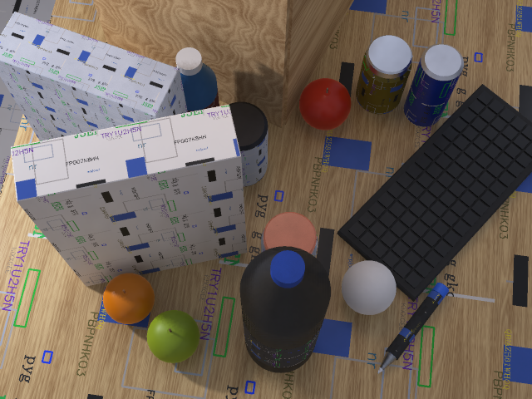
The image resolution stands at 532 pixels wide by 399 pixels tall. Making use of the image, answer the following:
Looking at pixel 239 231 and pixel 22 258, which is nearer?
pixel 239 231

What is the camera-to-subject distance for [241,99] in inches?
41.59

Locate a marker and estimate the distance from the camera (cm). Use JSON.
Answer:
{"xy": [414, 325], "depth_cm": 96.1}

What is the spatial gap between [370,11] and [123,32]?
1.183 ft

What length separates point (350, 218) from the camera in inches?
40.55

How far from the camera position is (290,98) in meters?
1.03

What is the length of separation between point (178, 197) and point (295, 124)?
1.093ft

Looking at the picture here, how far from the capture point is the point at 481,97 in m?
1.08

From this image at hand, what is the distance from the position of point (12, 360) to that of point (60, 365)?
59 millimetres

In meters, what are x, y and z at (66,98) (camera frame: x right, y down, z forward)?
(-0.207, -0.105, 0.812)

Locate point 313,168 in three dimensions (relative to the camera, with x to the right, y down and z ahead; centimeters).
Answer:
(6.4, -4.2, 105.5)

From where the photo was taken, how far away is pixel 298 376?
955 mm

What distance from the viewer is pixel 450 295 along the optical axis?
993 mm

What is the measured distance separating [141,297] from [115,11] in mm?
367

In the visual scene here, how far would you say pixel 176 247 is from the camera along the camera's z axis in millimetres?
931

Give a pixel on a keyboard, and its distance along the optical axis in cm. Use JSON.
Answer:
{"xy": [444, 192], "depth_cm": 102.8}

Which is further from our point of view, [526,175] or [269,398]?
[526,175]

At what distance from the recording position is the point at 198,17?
0.92 m
